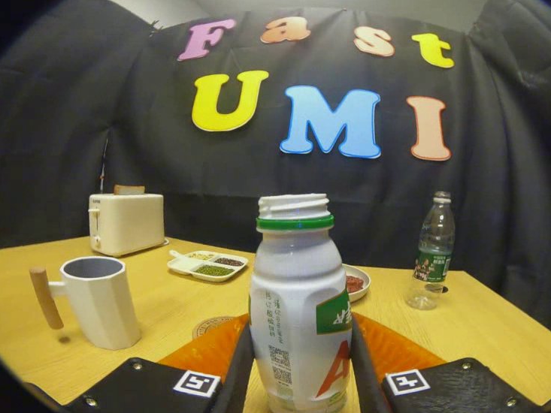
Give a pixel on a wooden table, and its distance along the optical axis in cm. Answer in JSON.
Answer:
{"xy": [156, 311], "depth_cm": 27.5}

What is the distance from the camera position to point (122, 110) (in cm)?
85.4

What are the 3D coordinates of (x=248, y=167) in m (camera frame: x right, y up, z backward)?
(-0.084, 0.137, -0.739)

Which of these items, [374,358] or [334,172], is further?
[334,172]

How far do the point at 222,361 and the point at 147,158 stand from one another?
912 mm

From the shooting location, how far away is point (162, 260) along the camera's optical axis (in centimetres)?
49.8

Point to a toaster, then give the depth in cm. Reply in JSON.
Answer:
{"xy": [126, 223], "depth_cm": 51.2}

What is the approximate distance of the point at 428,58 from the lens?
23.68 inches

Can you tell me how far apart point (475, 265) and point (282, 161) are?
719 mm

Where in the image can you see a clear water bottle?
(433,251)

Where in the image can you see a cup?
(98, 301)

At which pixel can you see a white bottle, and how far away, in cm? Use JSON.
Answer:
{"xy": [300, 315], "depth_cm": 9.4}

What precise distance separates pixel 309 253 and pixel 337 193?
61.0cm

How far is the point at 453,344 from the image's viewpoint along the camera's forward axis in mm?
190

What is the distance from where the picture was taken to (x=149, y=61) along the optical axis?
841mm

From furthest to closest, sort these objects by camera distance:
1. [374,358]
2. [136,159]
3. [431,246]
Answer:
[136,159] > [431,246] > [374,358]

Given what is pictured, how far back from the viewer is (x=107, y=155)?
2.740ft

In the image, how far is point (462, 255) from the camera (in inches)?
23.52

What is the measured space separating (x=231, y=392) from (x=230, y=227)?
70.2cm

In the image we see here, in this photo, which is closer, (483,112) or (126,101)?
(483,112)

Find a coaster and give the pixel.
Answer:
[210,325]

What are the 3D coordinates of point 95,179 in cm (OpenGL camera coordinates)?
(-73.4, 13.7, -79.5)

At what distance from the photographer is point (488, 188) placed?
21.51 inches
